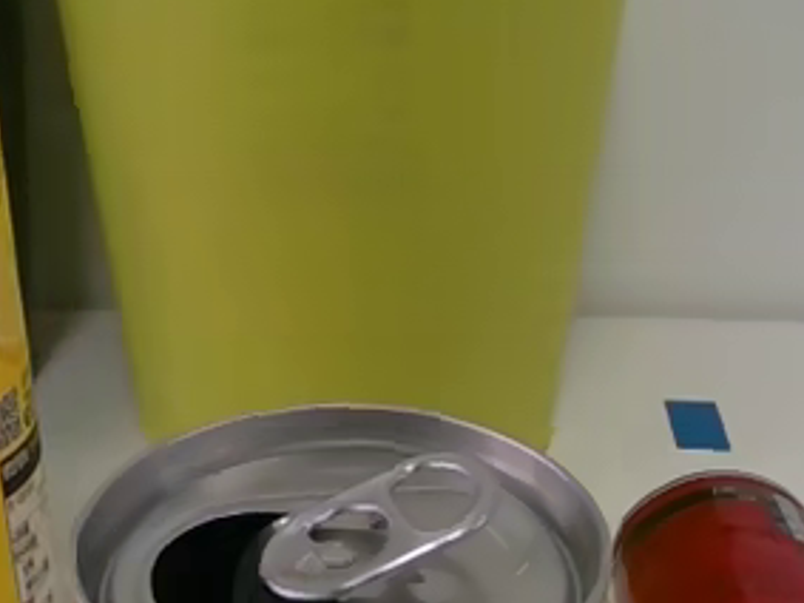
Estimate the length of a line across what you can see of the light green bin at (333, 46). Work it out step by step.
True size ≈ 16.4 cm
Edges: (73, 62), (610, 70)
Size in the image = sqrt((610 - 73)^2 + (70 - 62)^2) = 537 px
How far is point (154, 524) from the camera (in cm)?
11.5
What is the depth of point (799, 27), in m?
0.447
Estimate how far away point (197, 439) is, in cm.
12.7
